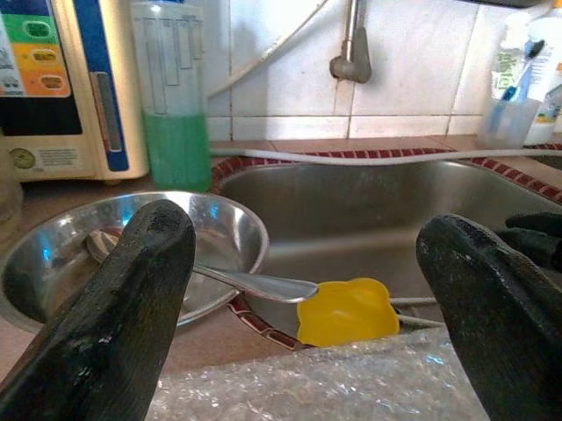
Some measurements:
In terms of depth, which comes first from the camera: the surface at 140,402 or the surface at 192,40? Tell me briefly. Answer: The surface at 140,402 is closer.
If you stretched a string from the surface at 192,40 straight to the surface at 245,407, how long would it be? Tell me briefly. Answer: About 0.284 metres, straight-line.
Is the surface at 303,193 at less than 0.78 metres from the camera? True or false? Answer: true
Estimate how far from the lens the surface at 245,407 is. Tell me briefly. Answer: I'd estimate 0.152 metres.
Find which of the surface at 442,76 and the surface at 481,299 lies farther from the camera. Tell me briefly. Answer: I think the surface at 442,76.
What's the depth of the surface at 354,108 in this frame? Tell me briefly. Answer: The surface at 354,108 sits about 0.566 metres away.
